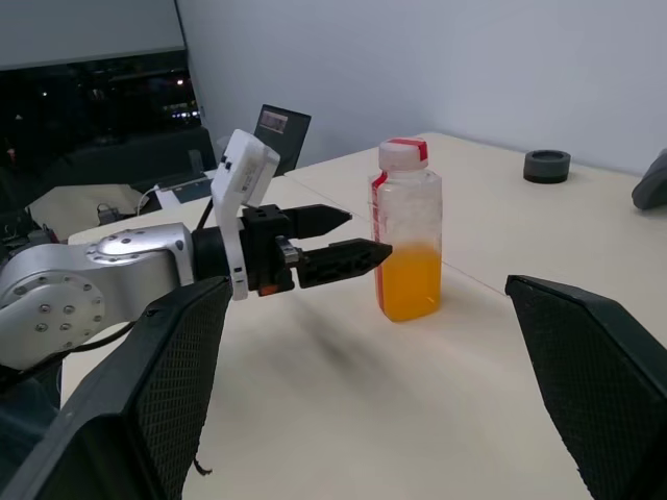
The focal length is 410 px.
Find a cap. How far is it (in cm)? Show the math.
Pixel: (401, 155)
Opposite edges: (379, 155), (427, 155)
Size in pixels = 427 − 379 = 48 px
Actual size ≈ 3.8 cm
Depth = focal length × actual size / size in pixels = 410 × 3.8 / 48 = 32.5 cm
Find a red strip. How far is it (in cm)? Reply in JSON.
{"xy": [380, 179], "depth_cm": 33.5}
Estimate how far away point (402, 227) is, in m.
0.344
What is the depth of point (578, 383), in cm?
7.5
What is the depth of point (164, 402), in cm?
6.5
